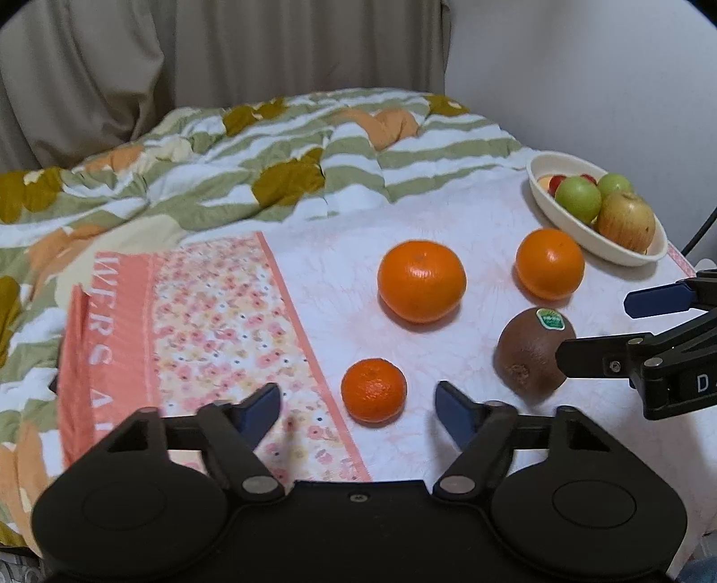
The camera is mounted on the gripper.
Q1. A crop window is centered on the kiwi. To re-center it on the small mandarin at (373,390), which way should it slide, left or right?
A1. Left.

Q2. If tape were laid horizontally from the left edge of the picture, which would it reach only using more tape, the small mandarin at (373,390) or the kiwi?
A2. The kiwi.

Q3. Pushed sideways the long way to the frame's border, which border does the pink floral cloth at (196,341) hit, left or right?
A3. Right.

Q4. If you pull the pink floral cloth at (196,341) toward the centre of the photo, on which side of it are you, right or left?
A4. Right.

